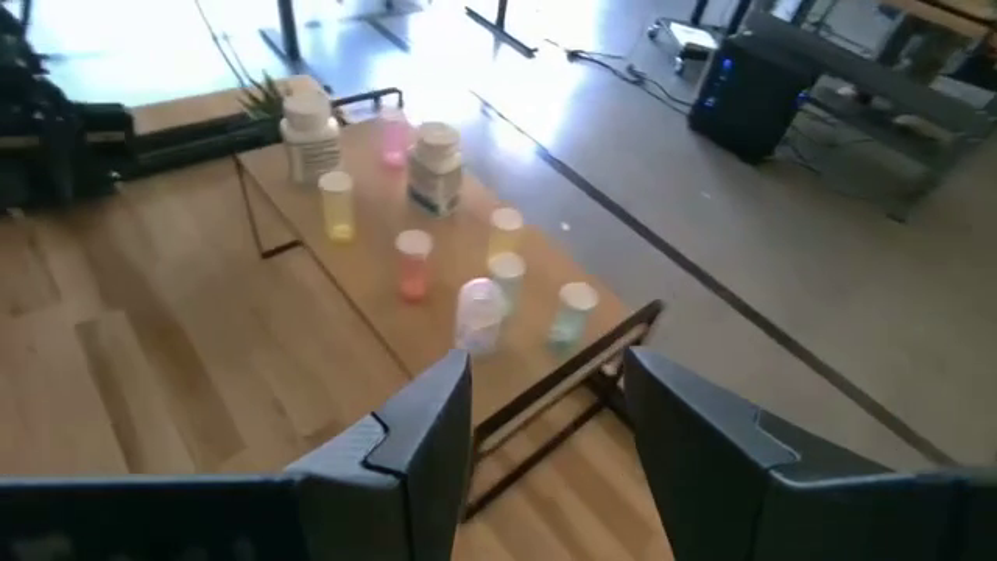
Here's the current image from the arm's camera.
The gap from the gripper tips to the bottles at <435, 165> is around 379 millimetres.
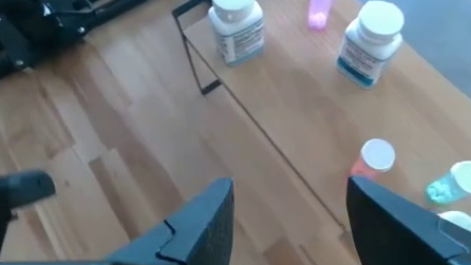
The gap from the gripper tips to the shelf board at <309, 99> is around 265 millimetres.
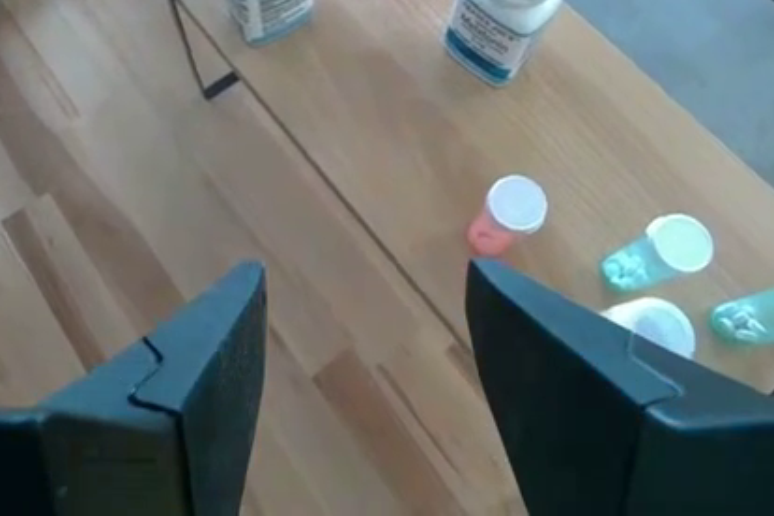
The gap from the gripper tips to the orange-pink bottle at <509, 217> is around 182 millimetres.
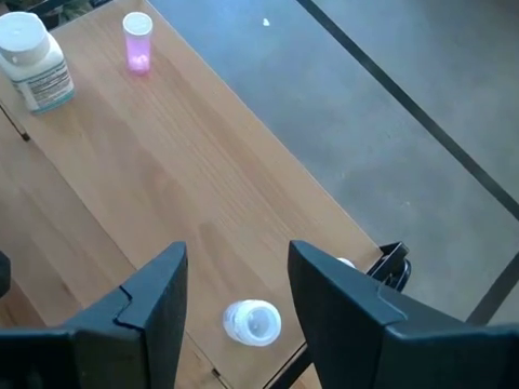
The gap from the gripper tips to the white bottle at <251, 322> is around 156 millimetres.
